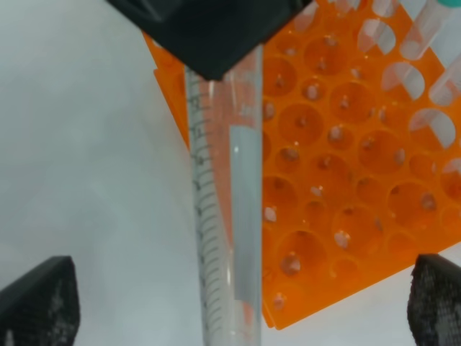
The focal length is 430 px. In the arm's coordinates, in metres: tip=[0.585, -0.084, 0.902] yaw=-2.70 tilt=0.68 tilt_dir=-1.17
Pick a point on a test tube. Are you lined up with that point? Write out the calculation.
Test tube: at (436, 12)
Going straight down, the gripper lands at: (226, 297)
Offset right in the picture: about 0.118 m
Offset up in the picture: about 0.156 m
Picture right, in the arm's axes = (cos(yaw), sin(yaw)) = (cos(-2.70), sin(-2.70)) = (-0.904, -0.427)
Picture up, in the arm's axes = (-sin(yaw), cos(yaw)) = (0.427, -0.904)
Move = offset right * picture right + offset up * picture up = 0.118 * (-0.904, -0.427) + 0.156 * (0.427, -0.904) = (-0.040, -0.191) m
Target = tip + move = (0.585, -0.084) + (-0.040, -0.191) = (0.545, -0.275) m
Distance to move = sqrt((-0.040)^2 + (-0.191)^2) = 0.195 m
Lined up (within 0.02 m)? 0.195 >= 0.02, so no
